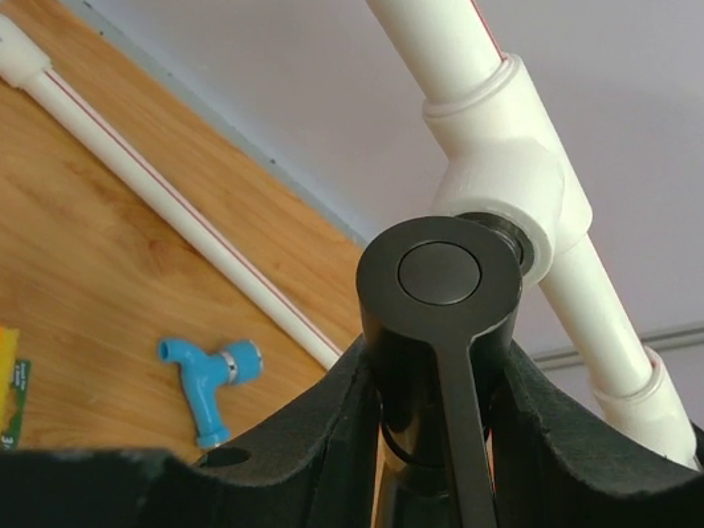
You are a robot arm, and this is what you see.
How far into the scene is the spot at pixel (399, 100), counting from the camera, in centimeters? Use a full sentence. The spot at pixel (399, 100) lies at roughly 59.3 cm from the camera.
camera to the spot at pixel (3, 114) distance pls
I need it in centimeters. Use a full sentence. From the lens, the spot at pixel (3, 114) is about 46.4 cm away.
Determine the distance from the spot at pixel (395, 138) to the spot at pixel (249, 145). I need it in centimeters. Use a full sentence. Between the spot at pixel (395, 138) and the spot at pixel (249, 145), the distance is 16.3 cm.
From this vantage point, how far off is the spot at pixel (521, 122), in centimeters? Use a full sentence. In this image, the depth of the spot at pixel (521, 122) is roughly 15.9 cm.
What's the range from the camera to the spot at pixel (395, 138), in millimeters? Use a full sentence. The range from the camera to the spot at pixel (395, 138) is 637 mm.
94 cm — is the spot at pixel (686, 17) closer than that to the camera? yep
